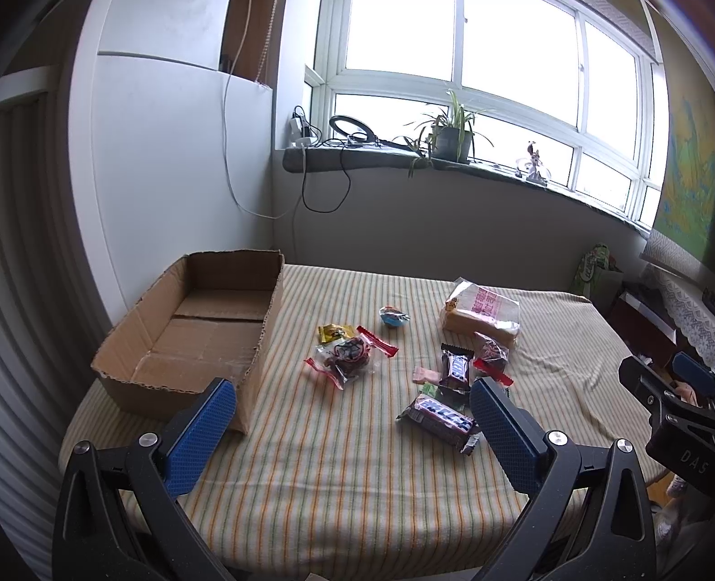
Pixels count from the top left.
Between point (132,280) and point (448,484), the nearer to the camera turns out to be point (448,484).
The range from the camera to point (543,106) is 113.3 cm.
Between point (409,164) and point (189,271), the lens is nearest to point (189,271).
